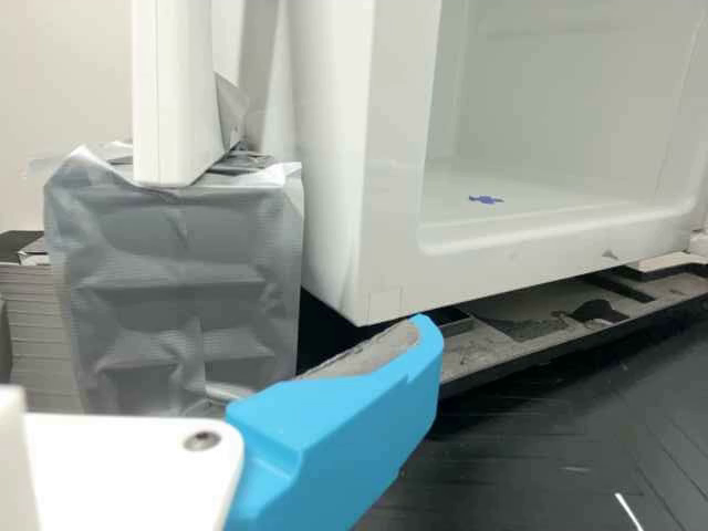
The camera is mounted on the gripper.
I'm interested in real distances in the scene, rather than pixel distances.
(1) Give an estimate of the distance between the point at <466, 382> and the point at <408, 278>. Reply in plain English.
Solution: Best guess: 5.5 centimeters.
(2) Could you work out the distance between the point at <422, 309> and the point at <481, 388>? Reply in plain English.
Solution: Roughly 5.3 centimeters in a straight line.
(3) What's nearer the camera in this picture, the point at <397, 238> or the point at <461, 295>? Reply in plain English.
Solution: The point at <397, 238>, I think.
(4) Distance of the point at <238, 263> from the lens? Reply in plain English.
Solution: It's roughly 19.6 centimeters from the lens.
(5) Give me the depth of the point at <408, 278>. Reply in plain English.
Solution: It's roughly 23.3 centimeters from the lens.
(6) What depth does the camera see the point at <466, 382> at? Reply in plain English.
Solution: Looks like 21.4 centimeters.
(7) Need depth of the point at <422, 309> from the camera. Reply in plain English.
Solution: 24.4 centimeters, roughly.
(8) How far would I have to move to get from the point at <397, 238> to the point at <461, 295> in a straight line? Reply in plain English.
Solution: Somewhere around 5.8 centimeters.
